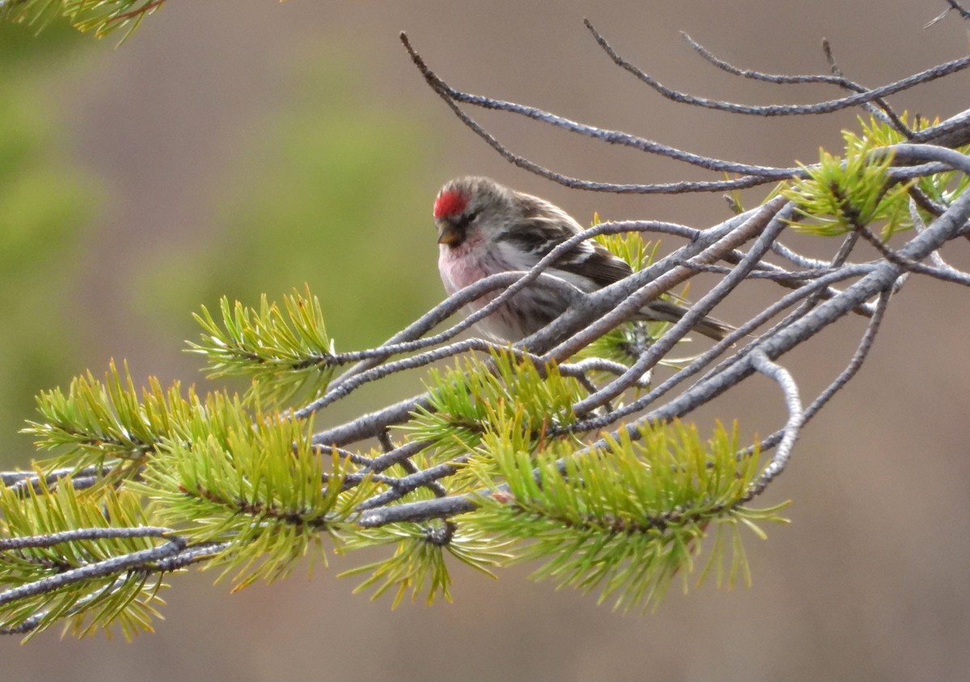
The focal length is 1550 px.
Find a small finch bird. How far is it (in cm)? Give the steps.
Position in the image: (520, 244)
Edges: (433, 212), (722, 337)
Apparent size = sqrt((722 - 433)**2 + (337 - 212)**2) = 315 px
Actual size ~ 12.0 cm
Depth = focal length * actual size / apparent size = 1550 * 12.0 / 315 = 59.0 cm
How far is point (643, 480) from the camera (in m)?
0.32
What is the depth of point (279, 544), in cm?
34.0
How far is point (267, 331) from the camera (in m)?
0.40
